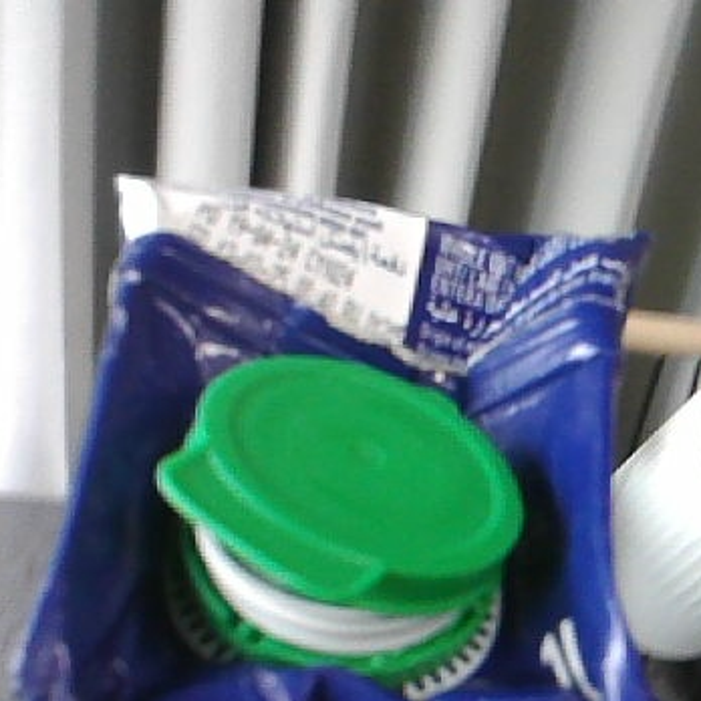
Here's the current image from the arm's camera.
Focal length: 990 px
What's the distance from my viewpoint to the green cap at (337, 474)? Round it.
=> 3 inches
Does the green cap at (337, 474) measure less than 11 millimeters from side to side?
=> no
